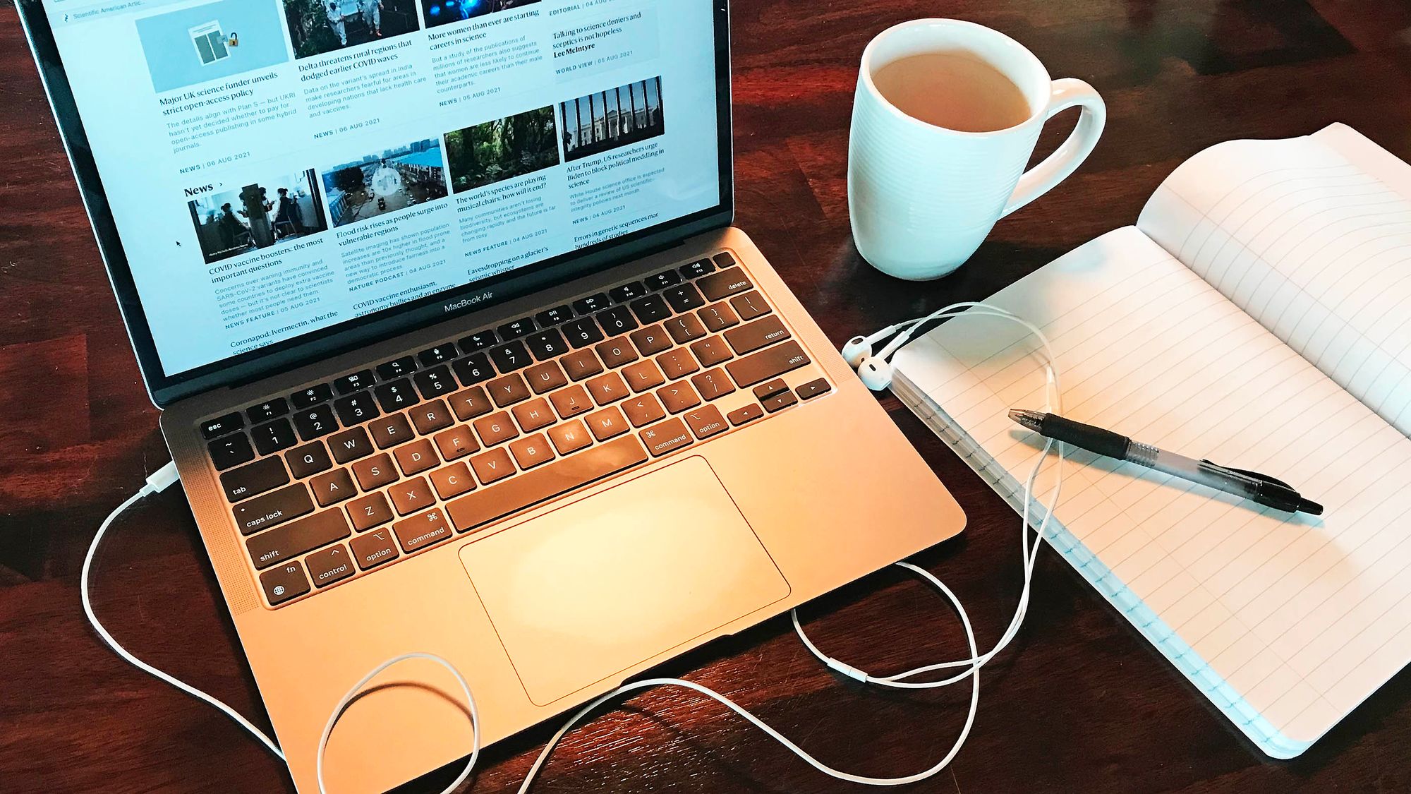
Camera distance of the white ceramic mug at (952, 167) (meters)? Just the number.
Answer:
0.697
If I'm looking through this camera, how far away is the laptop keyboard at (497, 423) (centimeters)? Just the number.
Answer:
67.1
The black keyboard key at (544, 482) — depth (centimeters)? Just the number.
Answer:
65.6
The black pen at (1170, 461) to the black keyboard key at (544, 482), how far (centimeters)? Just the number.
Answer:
26.8
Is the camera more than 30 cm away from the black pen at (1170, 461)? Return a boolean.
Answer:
True
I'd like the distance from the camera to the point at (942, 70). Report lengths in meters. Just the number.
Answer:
0.746
